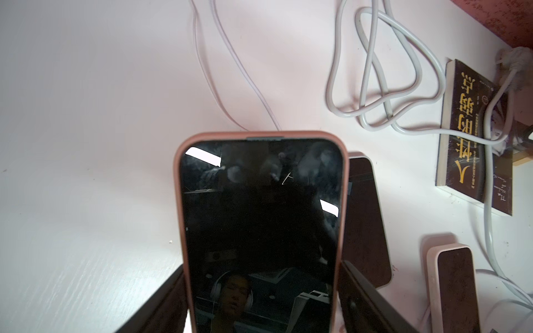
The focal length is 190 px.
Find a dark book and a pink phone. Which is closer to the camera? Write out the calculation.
Dark book: at (470, 90), depth: about 31.0 cm
Pink phone: at (261, 185), depth: about 7.7 cm
Compare the depths: 7.7 < 31.0
Closer to the camera: pink phone
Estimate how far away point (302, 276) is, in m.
0.084
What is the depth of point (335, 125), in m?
0.251
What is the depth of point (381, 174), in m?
0.260
